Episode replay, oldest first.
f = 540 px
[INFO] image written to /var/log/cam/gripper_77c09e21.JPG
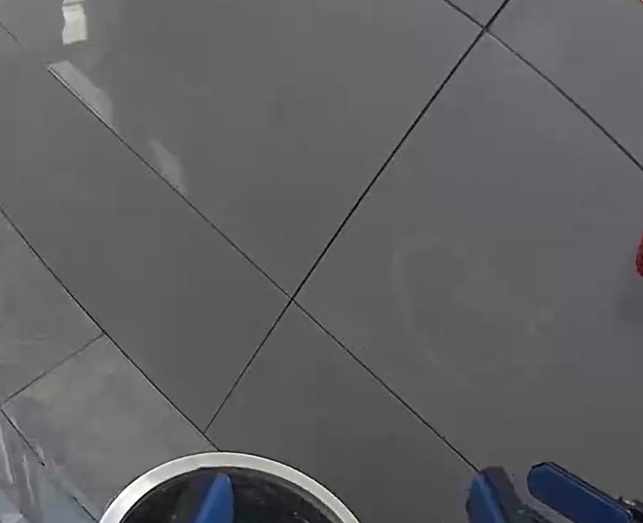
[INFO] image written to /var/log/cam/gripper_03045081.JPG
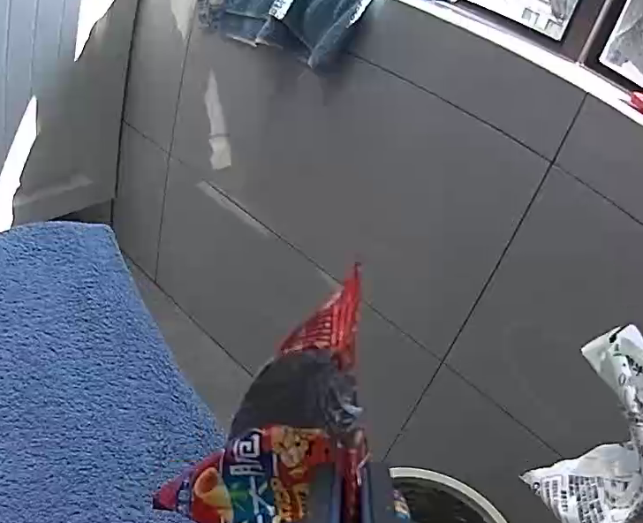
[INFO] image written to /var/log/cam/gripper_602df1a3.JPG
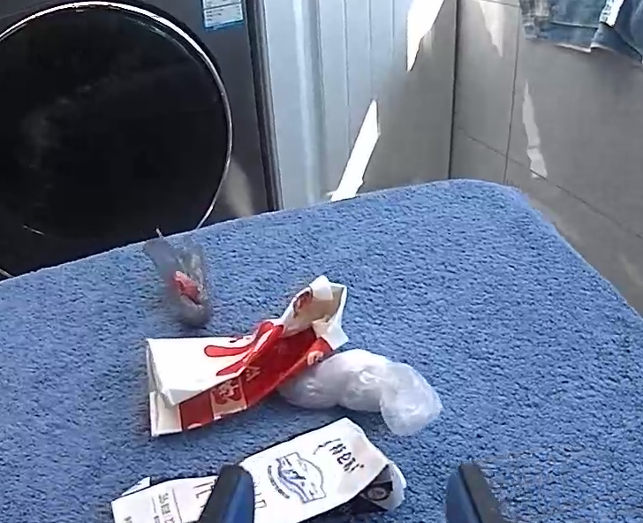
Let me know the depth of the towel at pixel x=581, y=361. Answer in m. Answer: 0.322
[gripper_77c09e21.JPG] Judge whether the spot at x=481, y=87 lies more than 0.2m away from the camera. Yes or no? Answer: yes
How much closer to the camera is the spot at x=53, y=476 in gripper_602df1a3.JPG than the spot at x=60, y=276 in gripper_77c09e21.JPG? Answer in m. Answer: 0.476
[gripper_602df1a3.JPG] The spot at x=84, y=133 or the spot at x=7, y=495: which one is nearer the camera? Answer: spot at x=7, y=495
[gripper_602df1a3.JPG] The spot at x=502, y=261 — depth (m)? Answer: 0.415
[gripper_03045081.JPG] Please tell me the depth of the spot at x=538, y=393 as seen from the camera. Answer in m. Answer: 0.603
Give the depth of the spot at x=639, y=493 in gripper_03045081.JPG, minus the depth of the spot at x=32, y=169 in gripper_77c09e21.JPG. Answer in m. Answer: -0.498
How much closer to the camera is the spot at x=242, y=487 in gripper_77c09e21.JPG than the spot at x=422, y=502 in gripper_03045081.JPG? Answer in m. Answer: 0.158
